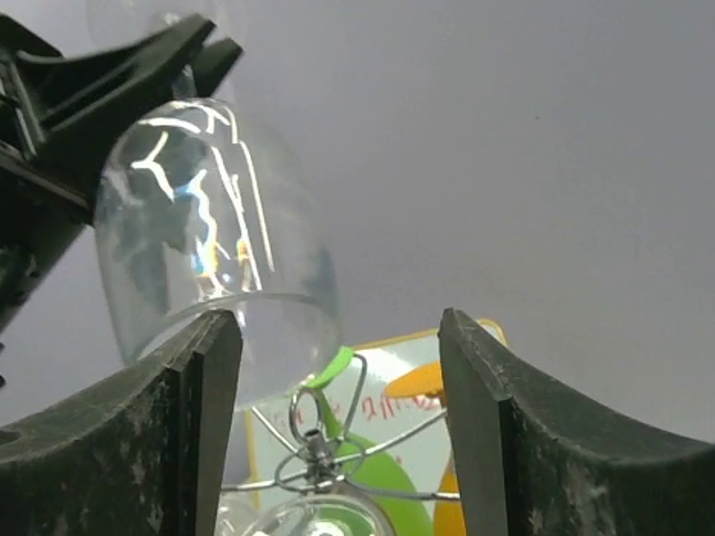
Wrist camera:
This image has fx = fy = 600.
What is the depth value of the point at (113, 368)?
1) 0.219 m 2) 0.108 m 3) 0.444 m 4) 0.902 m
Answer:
4
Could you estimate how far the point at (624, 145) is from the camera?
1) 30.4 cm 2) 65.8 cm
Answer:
2
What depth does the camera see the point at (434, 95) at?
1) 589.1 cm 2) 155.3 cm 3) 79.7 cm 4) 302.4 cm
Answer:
3
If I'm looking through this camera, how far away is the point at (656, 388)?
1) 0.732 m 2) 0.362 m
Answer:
1
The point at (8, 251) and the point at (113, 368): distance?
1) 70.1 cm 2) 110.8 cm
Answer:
1
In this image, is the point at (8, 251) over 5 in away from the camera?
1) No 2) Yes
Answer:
2
